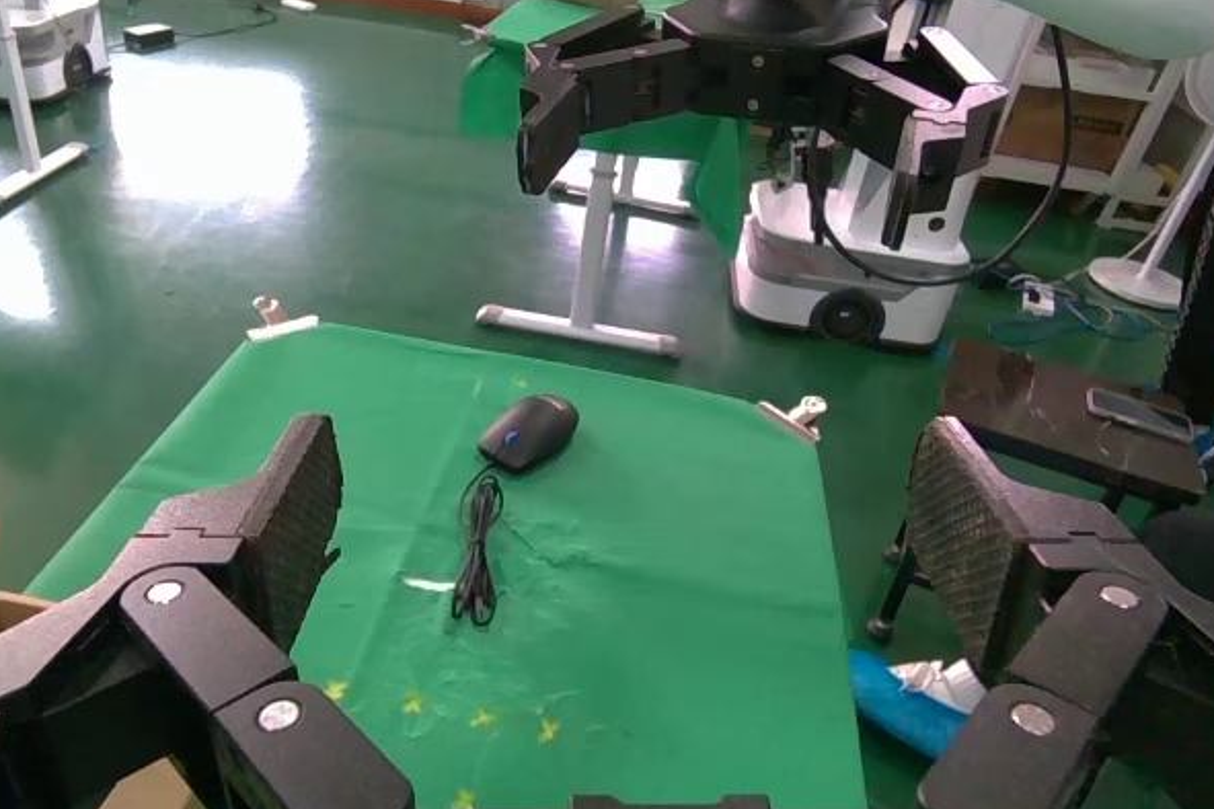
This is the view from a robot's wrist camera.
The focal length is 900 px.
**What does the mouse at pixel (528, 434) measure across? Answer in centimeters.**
The mouse at pixel (528, 434) measures 5.7 cm across.

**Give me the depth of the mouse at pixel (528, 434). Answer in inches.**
The mouse at pixel (528, 434) has a depth from the camera of 30.2 in.

